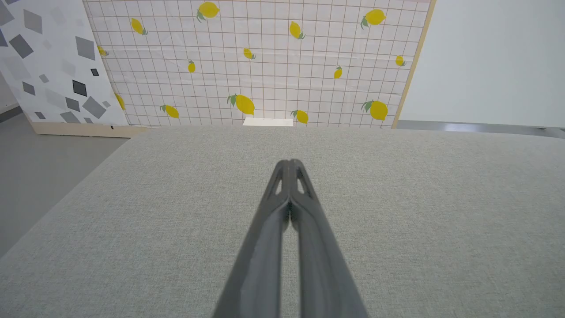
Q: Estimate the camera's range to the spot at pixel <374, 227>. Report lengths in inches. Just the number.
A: 9.6
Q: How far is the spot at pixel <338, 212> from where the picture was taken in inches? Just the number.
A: 10.2
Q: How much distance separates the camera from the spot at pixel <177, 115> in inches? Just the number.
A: 39.1
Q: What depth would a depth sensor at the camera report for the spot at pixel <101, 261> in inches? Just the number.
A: 8.5
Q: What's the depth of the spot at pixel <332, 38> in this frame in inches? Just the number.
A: 31.1
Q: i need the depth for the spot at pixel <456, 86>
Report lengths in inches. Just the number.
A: 41.0
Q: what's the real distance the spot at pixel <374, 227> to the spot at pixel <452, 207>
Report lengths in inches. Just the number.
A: 4.6
